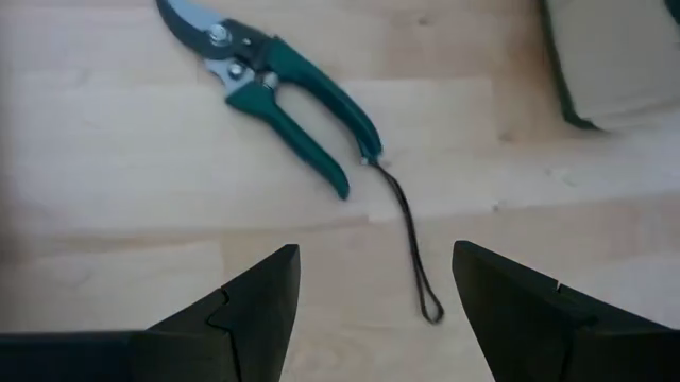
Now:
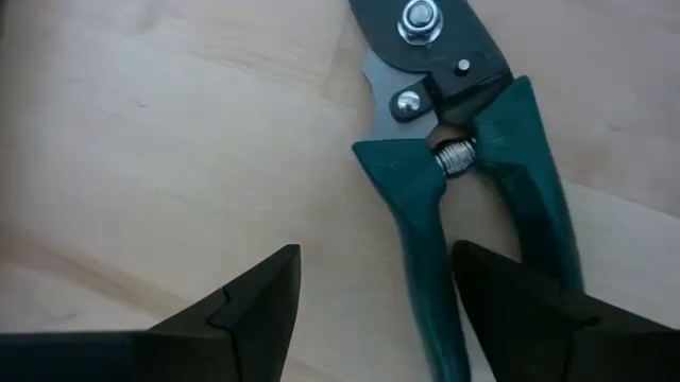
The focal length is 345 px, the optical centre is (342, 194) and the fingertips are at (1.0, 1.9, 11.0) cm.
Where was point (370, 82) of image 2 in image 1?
[214, 67]
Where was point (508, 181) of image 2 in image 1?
[298, 79]
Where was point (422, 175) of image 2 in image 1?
[262, 95]
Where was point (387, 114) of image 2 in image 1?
[229, 79]
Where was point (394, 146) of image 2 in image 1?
[242, 89]
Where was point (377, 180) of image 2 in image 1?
[243, 108]
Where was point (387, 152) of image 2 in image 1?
[240, 93]
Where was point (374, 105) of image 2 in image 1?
[221, 79]
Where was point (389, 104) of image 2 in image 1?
[228, 74]
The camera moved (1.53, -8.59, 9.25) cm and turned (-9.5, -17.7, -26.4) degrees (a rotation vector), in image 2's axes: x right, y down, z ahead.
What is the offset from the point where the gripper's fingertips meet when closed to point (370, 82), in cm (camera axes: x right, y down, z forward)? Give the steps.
Same point in image 1: (214, 67)
Lens distortion: small
With the camera's turn undone = (214, 67) rotated by (9.5, 17.7, 26.4) degrees = (402, -18)
Shift in y = -18 - 82 = -100 px
Pixels from centre = -18 - 194 = -212 px
Depth = (focal length * move down - pixels from centre * move ahead) / shift = (345 * (-8.59) - (-212) * 9.25) / (-100) = (-2963.55 - (-1961)) / (-100) = -1002.55 / (-100) = 10.0 cm
Right of the camera = (x - centre x) * depth / focal length = (370 - 342) * 10.0 / 345 = 0.8 cm
Down from the camera = (y - centre y) * depth / focal length = (82 - 194) * 10.0 / 345 = -3.2 cm
From the fingertips = (right, down, depth) - fingertips = (0.8, -3.2, 10.0) - (1.0, 1.9, 11.0) = (-0.2, -5.1, -1.0) cm
Between the fingers? no
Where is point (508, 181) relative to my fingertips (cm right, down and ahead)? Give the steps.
Same point in image 1: (298, 79)
Lens distortion: small
With the camera's turn undone = (298, 79) rotated by (9.5, 17.7, 26.4) degrees = (479, 25)
Shift in y = 25 - 181 = -156 px
Pixels from centre = 25 - 194 = -169 px
Depth = (focal length * move down - pixels from centre * move ahead) / shift = (345 * (-8.59) - (-169) * 9.25) / (-156) = (-2963.55 - (-1563.25)) / (-156) = -1400.3 / (-156) = 9.0 cm
Right of the camera = (x - centre x) * depth / focal length = (508 - 342) * 9.0 / 345 = 4.3 cm
Down from the camera = (y - centre y) * depth / focal length = (181 - 194) * 9.0 / 345 = -0.3 cm
From the fingertips = (right, down, depth) - fingertips = (4.3, -0.3, 9.0) - (1.0, 1.9, 11.0) = (3.3, -2.2, -2.0) cm
Between the fingers? no
